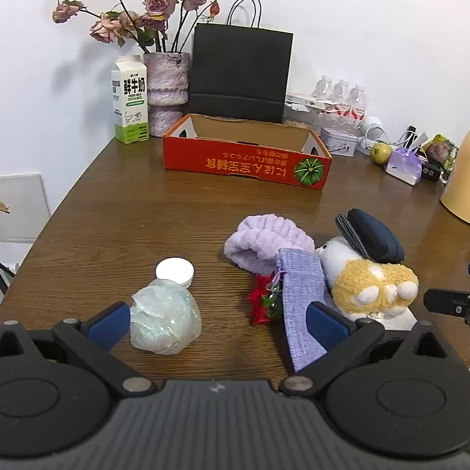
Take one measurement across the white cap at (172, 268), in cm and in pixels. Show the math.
True span ≈ 4.1 cm
Edge pixels: (157, 264), (193, 275)
Apparent span = √((193 − 157)² + (275 − 264)²) = 38 px
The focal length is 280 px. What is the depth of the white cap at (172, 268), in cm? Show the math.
Depth = focal length × true span / apparent span = 280 × 4.1 / 38 = 30.2 cm
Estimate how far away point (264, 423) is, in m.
0.046
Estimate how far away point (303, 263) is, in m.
0.260
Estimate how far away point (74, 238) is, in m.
0.346
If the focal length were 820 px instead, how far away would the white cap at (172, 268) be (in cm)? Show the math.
Depth = focal length × true span / apparent span = 820 × 4.1 / 38 = 88.5 cm
